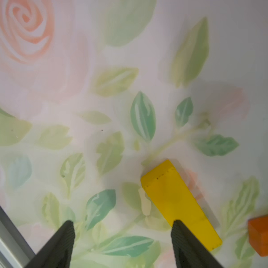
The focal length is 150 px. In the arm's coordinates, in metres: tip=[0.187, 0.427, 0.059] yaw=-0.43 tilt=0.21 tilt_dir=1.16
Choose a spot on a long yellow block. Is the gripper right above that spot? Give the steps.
Long yellow block: at (175, 199)
Spot straight below the gripper: (125, 182)
Gap right in the picture ≈ 0.044 m
Gap up in the picture ≈ -0.007 m
Picture right, in the arm's axes = (cos(yaw), sin(yaw)) = (cos(-0.43), sin(-0.43)) = (0.909, -0.417)
Picture up, in the arm's axes = (-sin(yaw), cos(yaw)) = (0.417, 0.909)
Move = gap right × picture right + gap up × picture up = 0.044 × (0.909, -0.417) + (-0.007) × (0.417, 0.909) = (0.037, -0.025) m
New position = tip + move = (0.187, 0.427) + (0.037, -0.025) = (0.224, 0.402) m
Distance to move = √(0.037² + (-0.025)²) = 0.045 m
Lined up (within 0.02 m)? 0.045 ≥ 0.02, so no
